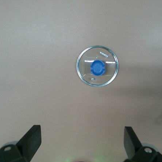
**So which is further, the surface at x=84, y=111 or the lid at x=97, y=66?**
The surface at x=84, y=111

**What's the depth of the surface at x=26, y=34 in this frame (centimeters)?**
59.5 cm

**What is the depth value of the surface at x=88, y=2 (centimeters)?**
54.4 cm

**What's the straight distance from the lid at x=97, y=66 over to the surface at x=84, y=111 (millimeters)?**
229 mm

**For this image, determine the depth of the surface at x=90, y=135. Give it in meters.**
0.668 m

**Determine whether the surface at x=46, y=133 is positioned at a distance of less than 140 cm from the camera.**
Yes

